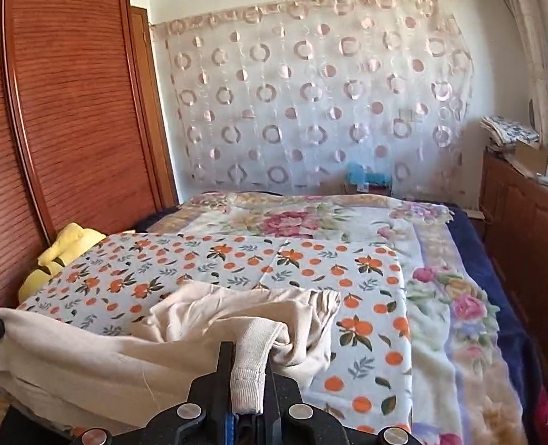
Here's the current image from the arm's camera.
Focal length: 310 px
### Need the farther of the point at (153, 96) and the floral quilt at (470, 333) from the camera. Answer in a sentence.
Comparing how far the point at (153, 96) and the floral quilt at (470, 333) are from the camera, the farther is the point at (153, 96).

### Need the camera-distance difference: the point at (410, 185) minus the point at (458, 366). Answer in a sentence.
With the point at (458, 366) set to zero depth, the point at (410, 185) sits at 58.0 in.

### The orange-print sheet at (295, 258) — depth? Answer in a sentence.
The camera sees the orange-print sheet at (295, 258) at a depth of 21.8 in.

### is the point at (231, 269) further away than 10 in from cam
(yes/no)
Yes.

### depth check: the point at (238, 181) vs the point at (364, 233), which is farther
Answer in a sentence.
From the camera's viewpoint, the farther of the point at (238, 181) and the point at (364, 233) is the point at (238, 181).

